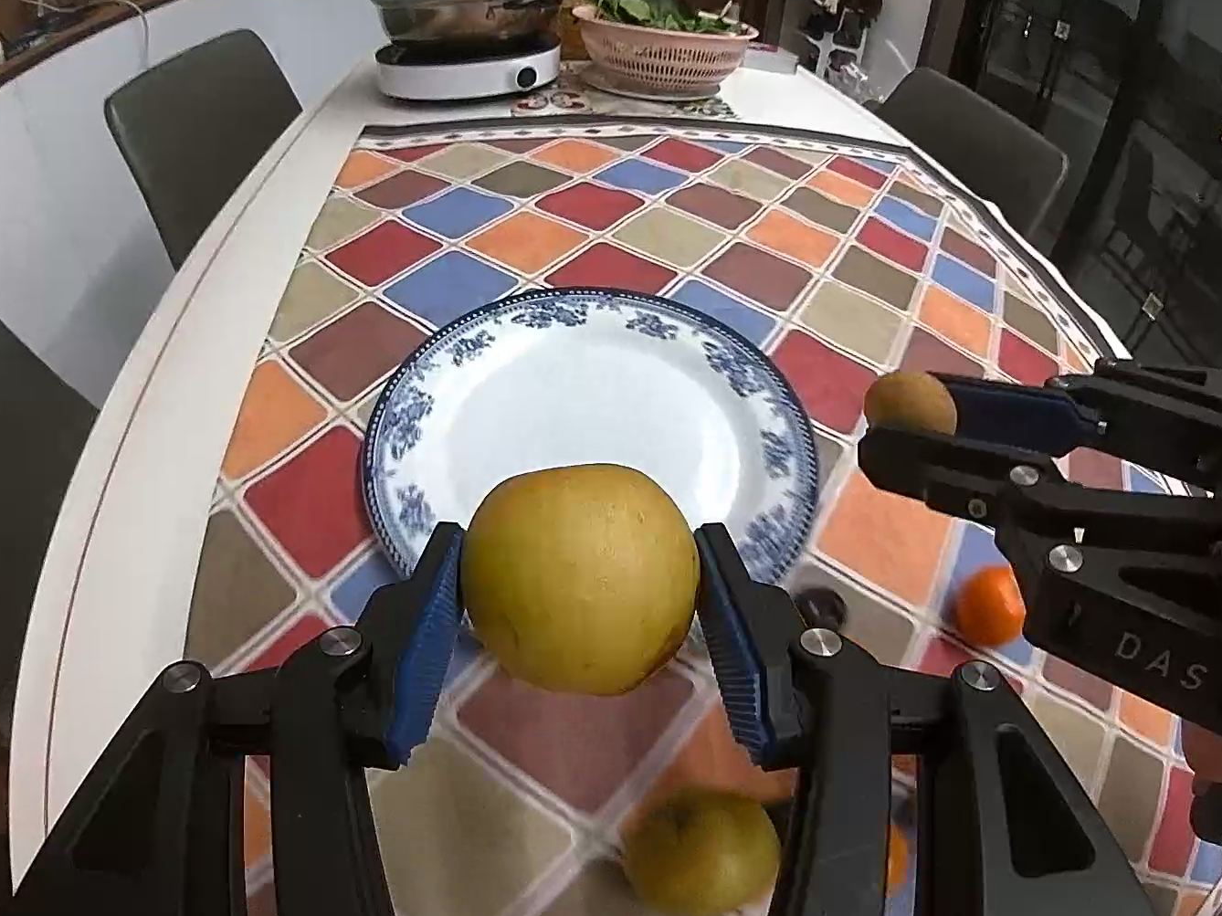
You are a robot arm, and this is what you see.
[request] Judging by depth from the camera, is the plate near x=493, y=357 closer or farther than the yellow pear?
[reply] Farther
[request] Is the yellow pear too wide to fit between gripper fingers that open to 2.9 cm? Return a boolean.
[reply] True
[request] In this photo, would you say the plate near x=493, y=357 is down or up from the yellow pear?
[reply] Up
